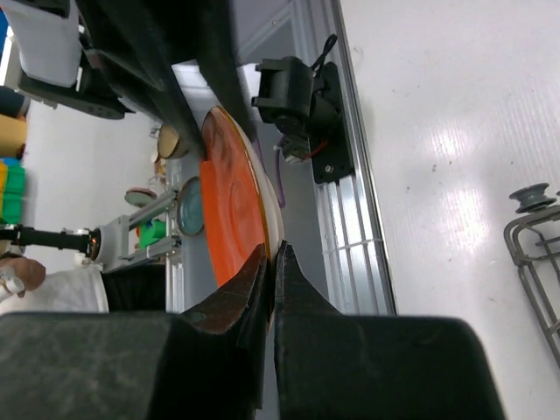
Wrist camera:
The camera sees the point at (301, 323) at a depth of 33 millimeters.
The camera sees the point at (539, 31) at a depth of 371 millimeters.
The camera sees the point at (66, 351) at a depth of 32 millimeters.
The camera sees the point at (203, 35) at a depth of 175 millimeters.
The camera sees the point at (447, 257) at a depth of 403 millimeters.
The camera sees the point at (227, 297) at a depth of 86 millimeters.
